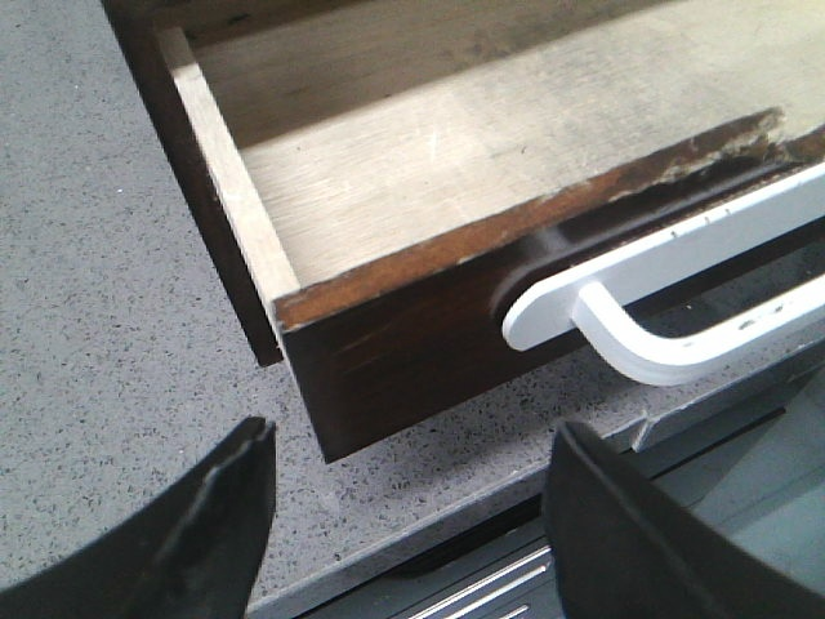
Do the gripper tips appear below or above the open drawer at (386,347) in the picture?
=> below
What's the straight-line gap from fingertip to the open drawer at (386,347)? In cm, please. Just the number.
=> 4.2
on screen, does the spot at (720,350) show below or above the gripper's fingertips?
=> above
